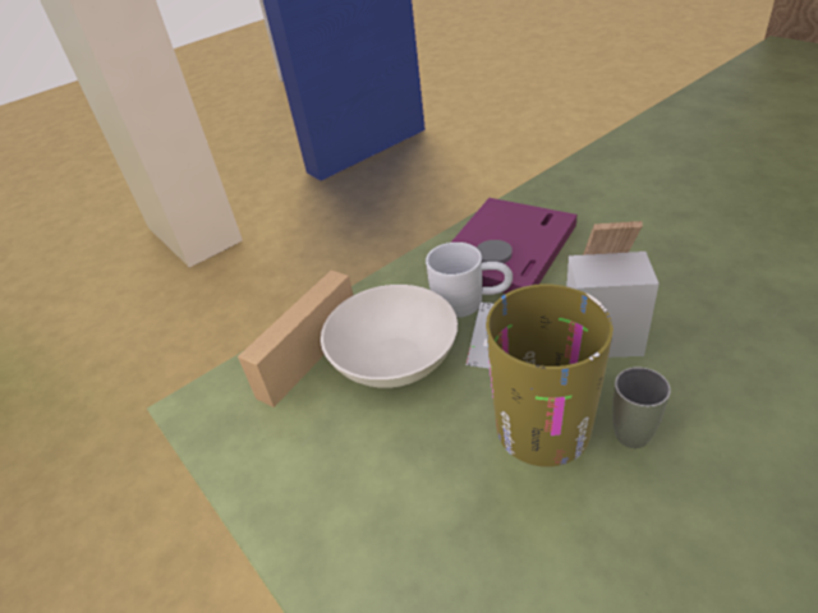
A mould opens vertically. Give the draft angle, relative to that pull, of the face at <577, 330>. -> 2°.
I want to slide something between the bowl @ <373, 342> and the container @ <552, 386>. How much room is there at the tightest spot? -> 0.07m.
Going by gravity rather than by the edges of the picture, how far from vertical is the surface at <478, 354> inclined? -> 75°.
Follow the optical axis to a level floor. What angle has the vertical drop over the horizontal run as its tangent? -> 41°.
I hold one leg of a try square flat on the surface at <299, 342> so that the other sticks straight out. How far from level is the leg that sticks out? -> 0°.
